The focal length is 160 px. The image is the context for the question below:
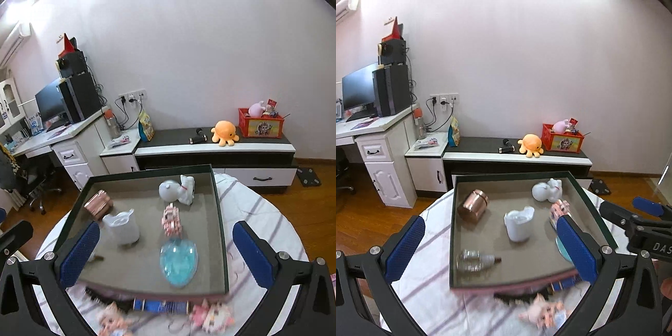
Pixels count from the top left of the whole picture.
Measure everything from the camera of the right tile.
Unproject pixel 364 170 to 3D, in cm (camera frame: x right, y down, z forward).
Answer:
(-171.5, 2.7, 141.4)

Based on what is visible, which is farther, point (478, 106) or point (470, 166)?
point (478, 106)

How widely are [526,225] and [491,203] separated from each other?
112 mm

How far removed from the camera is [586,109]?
130.0cm

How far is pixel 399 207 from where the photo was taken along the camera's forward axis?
3.643ft

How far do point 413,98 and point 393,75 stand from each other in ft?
1.24

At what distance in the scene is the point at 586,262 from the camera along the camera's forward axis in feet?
0.22

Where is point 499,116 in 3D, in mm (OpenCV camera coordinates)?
(-34, -437, 1302)

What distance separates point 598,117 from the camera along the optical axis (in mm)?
1350

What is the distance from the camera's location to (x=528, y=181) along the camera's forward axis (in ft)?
1.23

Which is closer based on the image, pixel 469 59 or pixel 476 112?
pixel 469 59

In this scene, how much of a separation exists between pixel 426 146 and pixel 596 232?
3.855 feet

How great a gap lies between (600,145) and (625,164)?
652 mm

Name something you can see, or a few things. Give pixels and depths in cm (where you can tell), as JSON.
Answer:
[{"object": "desk", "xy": [364, 129], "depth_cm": 69.4}, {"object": "white cup", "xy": [519, 225], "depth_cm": 25.3}, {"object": "table", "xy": [431, 297], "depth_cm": 16.4}, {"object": "white figurine", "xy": [547, 190], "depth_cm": 34.3}, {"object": "clear bottle", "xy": [476, 260]}, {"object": "pink block toy", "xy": [559, 211], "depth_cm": 28.2}]

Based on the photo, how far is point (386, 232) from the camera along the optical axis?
888 millimetres

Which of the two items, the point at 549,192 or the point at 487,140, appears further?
the point at 487,140

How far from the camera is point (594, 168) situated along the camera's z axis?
66.63 inches

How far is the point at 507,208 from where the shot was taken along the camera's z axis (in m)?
0.34
